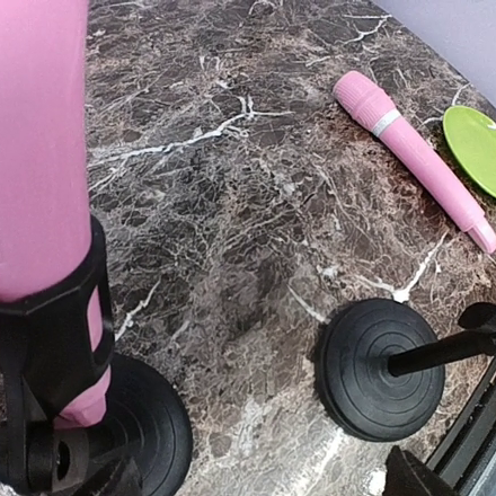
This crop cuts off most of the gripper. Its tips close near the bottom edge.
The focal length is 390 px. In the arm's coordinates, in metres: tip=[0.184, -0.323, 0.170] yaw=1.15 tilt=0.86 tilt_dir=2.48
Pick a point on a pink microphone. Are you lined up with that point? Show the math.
Pink microphone: pixel (371, 107)
Where the gripper would land if it went straight down: (198, 449)
Gap right in the picture ≈ 0.152 m
Gap up in the picture ≈ 0.300 m
Picture right, in the arm's axes = (cos(yaw), sin(yaw)) = (cos(1.15), sin(1.15)) = (0.408, 0.913)
Picture up, in the arm's axes = (-sin(yaw), cos(yaw)) = (-0.913, 0.408)
Move = gap right * picture right + gap up * picture up = 0.152 * (0.408, 0.913) + 0.300 * (-0.913, 0.408) = (-0.212, 0.261) m
Goal = tip + move = (0.184, -0.323) + (-0.212, 0.261) = (-0.028, -0.062) m
Distance to move = sqrt((-0.212)^2 + 0.261^2) = 0.336 m
Lined up (within 0.02 m)? 0.336 >= 0.02, so no
